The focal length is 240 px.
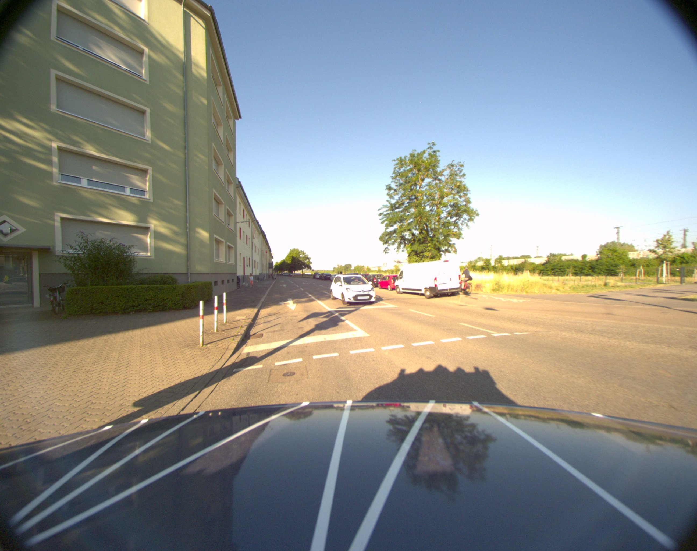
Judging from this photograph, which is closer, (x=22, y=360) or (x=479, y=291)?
(x=22, y=360)

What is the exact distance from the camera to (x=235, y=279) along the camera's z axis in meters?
23.0

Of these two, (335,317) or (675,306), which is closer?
(335,317)

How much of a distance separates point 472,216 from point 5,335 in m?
29.6

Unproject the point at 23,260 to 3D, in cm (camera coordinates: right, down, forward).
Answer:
(-1315, -73, 987)

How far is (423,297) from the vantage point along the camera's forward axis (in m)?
17.5

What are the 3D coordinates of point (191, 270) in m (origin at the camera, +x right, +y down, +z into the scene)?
(-8.95, -0.43, 13.79)

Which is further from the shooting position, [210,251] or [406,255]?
[406,255]

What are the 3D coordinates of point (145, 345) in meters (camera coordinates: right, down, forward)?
(-5.00, 1.64, 5.99)

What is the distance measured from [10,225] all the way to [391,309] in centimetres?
1501

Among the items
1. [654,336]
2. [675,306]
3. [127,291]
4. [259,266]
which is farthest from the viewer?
[259,266]

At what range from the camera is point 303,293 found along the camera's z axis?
1998 centimetres

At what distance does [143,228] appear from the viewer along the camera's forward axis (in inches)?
480

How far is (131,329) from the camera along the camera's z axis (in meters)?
7.55

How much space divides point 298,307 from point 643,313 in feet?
47.0

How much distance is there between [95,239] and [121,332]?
6.93 metres

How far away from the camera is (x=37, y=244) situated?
9.63m

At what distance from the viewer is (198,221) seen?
47.4ft

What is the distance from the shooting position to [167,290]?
9.98 meters

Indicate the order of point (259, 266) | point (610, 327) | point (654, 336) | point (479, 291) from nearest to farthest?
1. point (654, 336)
2. point (610, 327)
3. point (479, 291)
4. point (259, 266)

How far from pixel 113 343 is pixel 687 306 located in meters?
21.3

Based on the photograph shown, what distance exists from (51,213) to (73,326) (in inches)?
223

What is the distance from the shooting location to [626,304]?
38.0ft
